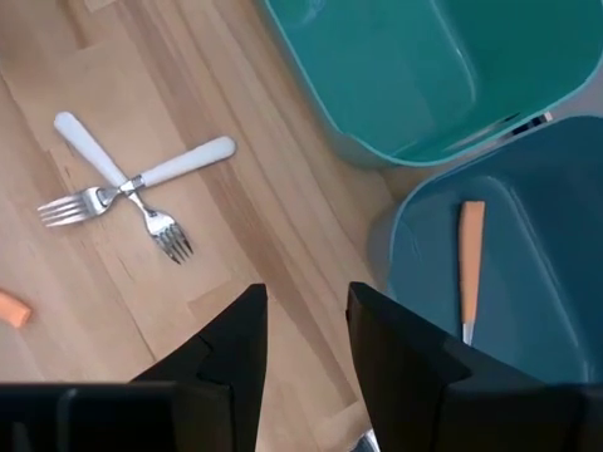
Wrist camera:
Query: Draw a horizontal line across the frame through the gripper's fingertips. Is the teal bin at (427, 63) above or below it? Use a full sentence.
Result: The teal bin at (427, 63) appears above the gripper's fingertips in the frame.
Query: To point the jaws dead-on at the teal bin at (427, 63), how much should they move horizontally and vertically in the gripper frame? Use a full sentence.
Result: Aligning the claw with the teal bin at (427, 63) in the gripper's own frame takes 13.1 centimetres right and 6.7 centimetres up.
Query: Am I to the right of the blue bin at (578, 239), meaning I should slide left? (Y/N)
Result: N
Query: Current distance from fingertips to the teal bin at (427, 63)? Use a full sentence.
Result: The distance from the fingertips to the teal bin at (427, 63) is 34.0 centimetres.
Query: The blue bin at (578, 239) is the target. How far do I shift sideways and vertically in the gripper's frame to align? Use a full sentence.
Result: The sideways and vertical offset from the gripper's axis to the blue bin at (578, 239) is 24.3 centimetres right and 7.0 centimetres down.
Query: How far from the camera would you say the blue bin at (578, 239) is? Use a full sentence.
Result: The distance from the camera to the blue bin at (578, 239) is 33.6 centimetres.
